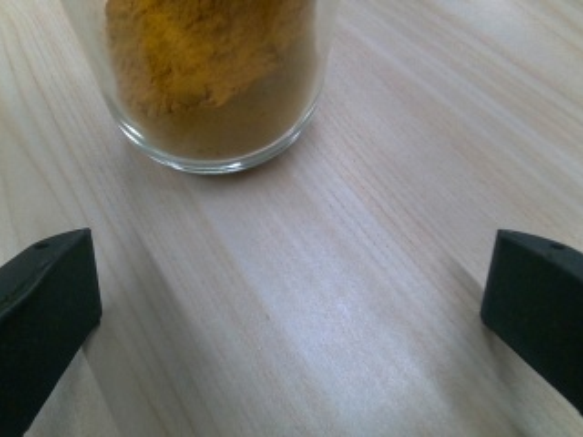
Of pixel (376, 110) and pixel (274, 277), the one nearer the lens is pixel (274, 277).
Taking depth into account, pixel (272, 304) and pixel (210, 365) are 2.5cm apart.
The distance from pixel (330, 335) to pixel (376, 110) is 9.5cm.
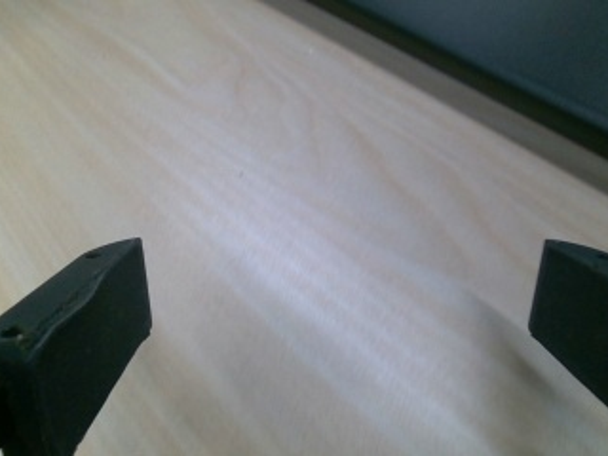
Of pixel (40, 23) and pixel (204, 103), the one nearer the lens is pixel (204, 103).
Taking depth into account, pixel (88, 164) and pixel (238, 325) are 9.8cm apart.
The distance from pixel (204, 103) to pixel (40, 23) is 13.2cm.
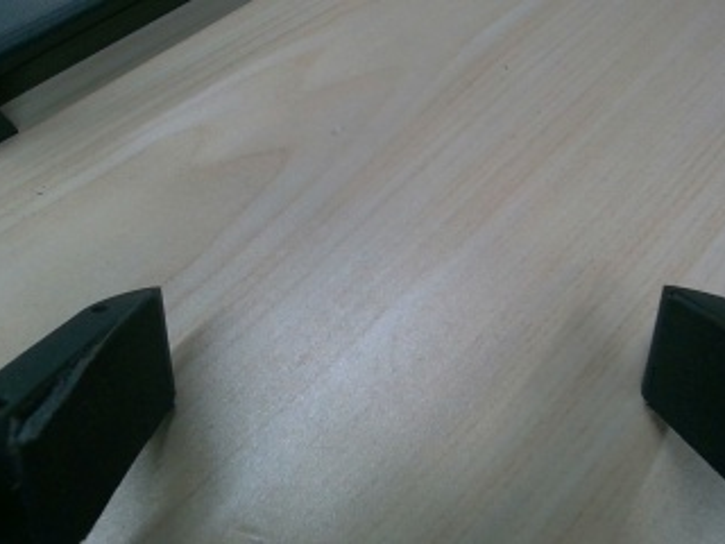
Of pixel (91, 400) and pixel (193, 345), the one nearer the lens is pixel (91, 400).
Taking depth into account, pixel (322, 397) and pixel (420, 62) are 11.3cm apart.
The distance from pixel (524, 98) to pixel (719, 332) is 10.2cm.
